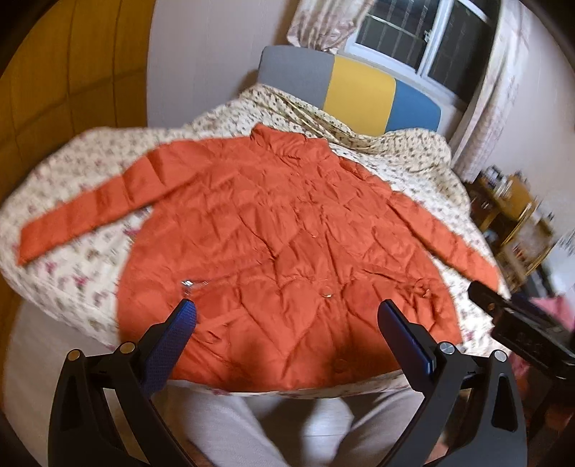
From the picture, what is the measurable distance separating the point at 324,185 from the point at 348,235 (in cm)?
14.7

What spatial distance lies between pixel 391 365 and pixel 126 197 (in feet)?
1.603

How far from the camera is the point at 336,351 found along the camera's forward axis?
23.9 cm

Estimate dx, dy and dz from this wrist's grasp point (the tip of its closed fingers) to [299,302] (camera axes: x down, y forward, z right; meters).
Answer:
(0.040, 0.133, 0.015)

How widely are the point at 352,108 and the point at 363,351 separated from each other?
115.5 centimetres

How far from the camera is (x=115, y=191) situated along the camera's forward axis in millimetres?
315

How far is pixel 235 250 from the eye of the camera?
11.70 inches

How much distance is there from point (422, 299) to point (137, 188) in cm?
51.2

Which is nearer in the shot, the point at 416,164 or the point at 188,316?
the point at 188,316

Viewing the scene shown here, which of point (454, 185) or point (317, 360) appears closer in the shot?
point (317, 360)

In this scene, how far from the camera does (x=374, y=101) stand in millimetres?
963

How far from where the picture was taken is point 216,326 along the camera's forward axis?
227 mm

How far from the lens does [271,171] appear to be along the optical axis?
0.438m

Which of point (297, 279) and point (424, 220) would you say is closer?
point (297, 279)

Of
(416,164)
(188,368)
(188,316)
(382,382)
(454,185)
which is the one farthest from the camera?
(416,164)

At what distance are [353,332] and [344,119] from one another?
1.109 meters

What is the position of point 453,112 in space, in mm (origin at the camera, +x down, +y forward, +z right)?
(-932, 1063, 1201)

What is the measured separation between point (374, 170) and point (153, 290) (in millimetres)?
664

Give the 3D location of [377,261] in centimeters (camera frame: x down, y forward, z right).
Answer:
(3.3, 34.4, 14.7)

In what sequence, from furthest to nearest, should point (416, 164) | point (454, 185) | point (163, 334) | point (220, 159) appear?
1. point (416, 164)
2. point (454, 185)
3. point (220, 159)
4. point (163, 334)

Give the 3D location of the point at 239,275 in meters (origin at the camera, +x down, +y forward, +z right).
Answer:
(0.044, 0.274, -0.060)

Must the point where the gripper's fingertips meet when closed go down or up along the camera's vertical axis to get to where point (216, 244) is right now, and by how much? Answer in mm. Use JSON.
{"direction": "up", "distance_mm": 31}

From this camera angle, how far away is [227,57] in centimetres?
104.9

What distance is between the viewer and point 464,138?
1.029m

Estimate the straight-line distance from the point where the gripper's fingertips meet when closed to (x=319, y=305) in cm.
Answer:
15.0

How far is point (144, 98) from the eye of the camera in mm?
1179

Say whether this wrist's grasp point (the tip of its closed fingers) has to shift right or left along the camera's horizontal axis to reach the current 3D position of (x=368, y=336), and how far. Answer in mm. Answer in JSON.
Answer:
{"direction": "right", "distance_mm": 104}
